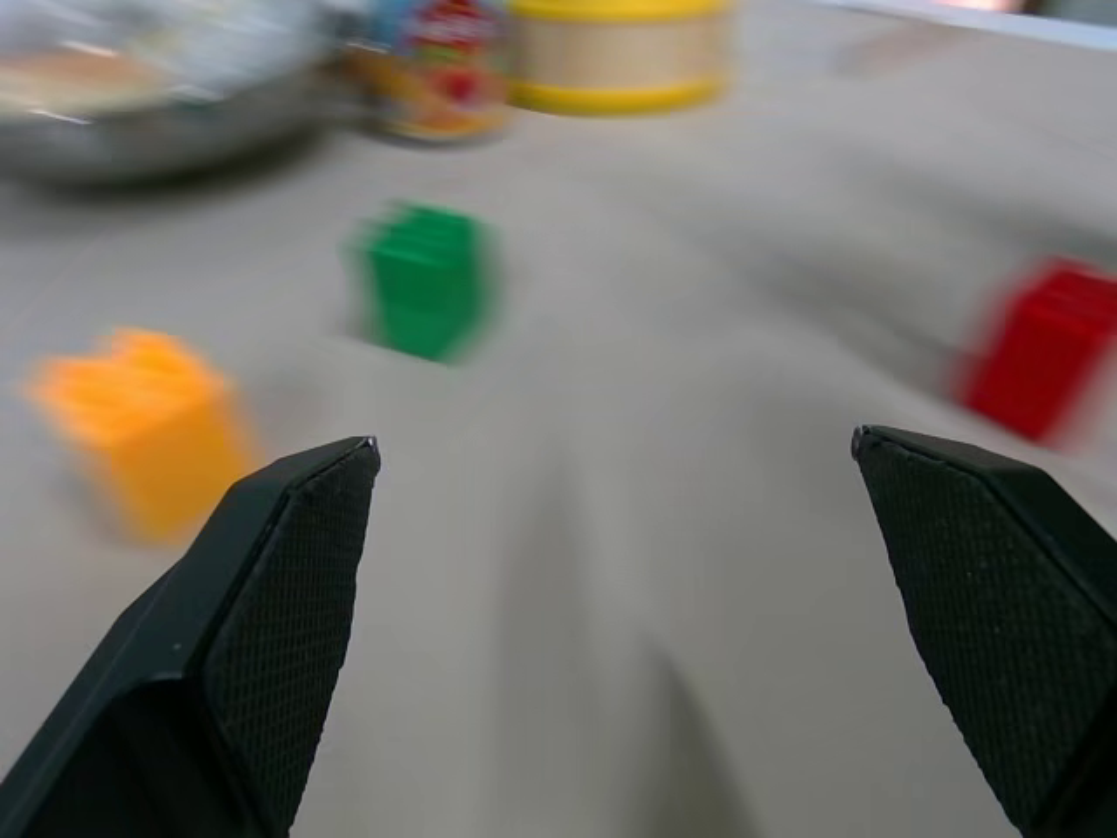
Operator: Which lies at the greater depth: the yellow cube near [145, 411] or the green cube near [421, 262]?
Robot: The green cube.
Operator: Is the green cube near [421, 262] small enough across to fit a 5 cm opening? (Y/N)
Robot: Y.
